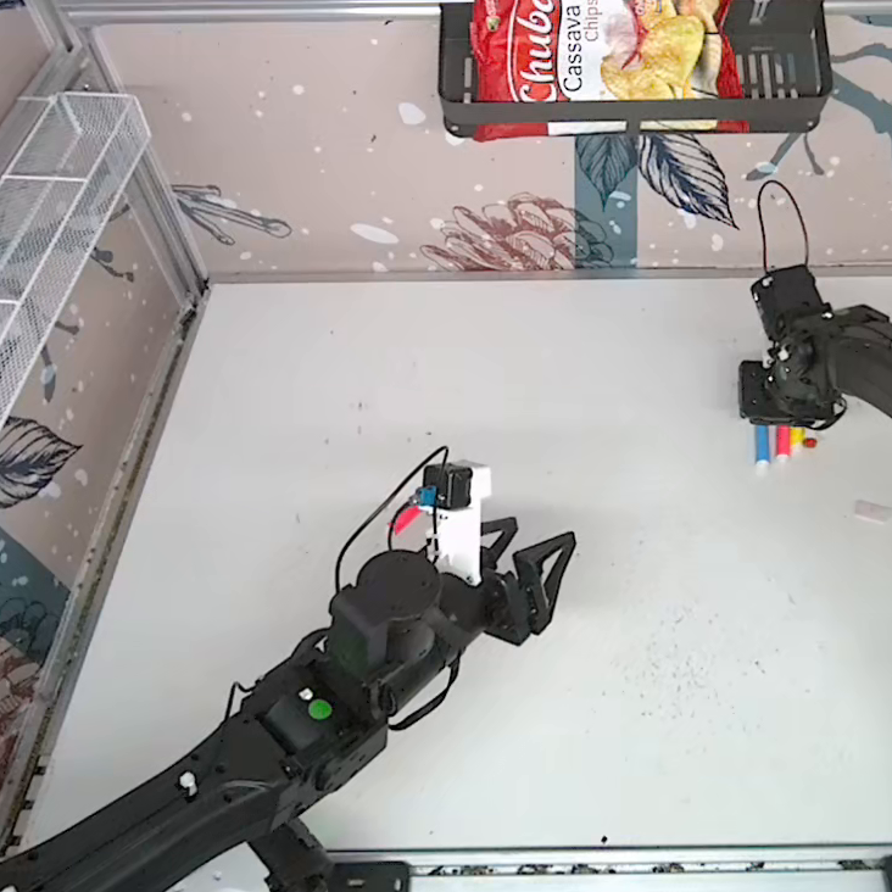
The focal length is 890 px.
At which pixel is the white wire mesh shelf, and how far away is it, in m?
(22, 232), 0.847 m
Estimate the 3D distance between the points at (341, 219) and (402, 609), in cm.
74.3
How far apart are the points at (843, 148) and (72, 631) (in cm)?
107.3
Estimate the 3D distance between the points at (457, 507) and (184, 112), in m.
0.701
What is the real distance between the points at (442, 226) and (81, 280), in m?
0.506
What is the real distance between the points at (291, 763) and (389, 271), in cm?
81.3
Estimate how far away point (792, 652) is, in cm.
89.0
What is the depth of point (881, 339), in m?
0.745
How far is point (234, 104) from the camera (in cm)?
108.1
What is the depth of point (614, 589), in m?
0.937
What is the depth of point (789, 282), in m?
0.886
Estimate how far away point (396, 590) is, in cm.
59.3
